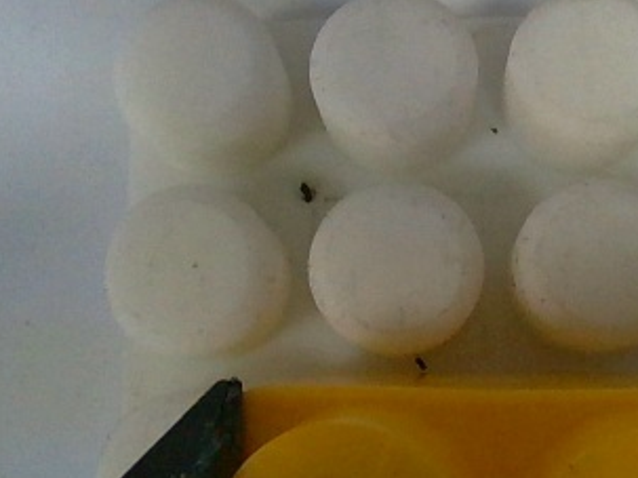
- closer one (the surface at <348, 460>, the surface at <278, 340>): The surface at <348, 460>.
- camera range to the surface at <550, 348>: 12.6 centimeters.
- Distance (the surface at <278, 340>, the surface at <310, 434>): 5.4 centimeters.
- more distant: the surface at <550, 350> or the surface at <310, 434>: The surface at <550, 350>.
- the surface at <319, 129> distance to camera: 14.3 centimeters.
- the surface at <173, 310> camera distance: 12.7 centimeters.
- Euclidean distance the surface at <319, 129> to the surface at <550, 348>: 5.3 centimeters.
